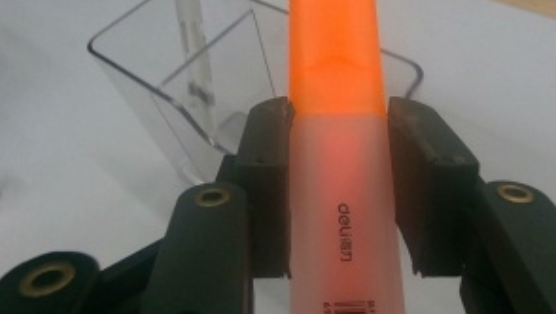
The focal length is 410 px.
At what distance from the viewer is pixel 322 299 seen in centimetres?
8.4

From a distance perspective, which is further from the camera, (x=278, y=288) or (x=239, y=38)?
(x=278, y=288)

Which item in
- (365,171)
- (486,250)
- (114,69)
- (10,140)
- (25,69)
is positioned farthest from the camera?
(25,69)

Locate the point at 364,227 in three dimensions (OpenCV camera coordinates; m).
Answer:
(0.019, 0.015, 0.088)

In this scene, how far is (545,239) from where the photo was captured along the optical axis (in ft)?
0.19

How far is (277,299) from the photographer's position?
0.20m

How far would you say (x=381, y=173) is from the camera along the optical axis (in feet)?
0.30

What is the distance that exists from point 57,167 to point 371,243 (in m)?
0.25

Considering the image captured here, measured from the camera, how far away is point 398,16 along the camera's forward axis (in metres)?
0.31

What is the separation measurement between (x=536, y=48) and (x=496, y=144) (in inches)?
3.65

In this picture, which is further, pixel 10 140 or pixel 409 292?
pixel 10 140

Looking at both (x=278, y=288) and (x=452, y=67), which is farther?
(x=452, y=67)

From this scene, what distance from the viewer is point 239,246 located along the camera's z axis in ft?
0.20

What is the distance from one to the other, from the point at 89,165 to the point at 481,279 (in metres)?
0.26

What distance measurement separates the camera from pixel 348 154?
0.09m

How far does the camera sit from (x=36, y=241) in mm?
247

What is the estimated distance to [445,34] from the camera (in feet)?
0.95

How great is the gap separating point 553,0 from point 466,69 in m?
0.14

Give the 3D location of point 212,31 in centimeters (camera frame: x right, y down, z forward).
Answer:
(-3.2, -6.2, 20.3)

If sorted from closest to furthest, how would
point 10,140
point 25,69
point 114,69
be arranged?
point 114,69, point 10,140, point 25,69

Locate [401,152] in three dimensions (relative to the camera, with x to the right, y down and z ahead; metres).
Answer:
(0.027, -0.001, 0.087)

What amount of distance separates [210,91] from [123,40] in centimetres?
4.6

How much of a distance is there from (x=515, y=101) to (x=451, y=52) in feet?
0.19
